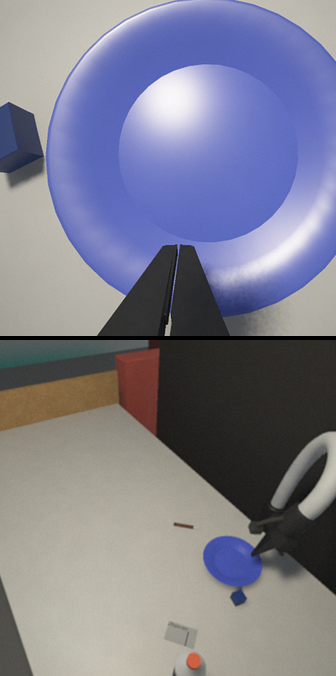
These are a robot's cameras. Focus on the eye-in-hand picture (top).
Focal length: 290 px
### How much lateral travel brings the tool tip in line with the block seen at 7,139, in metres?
0.110 to the left

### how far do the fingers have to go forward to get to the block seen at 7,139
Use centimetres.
4.9

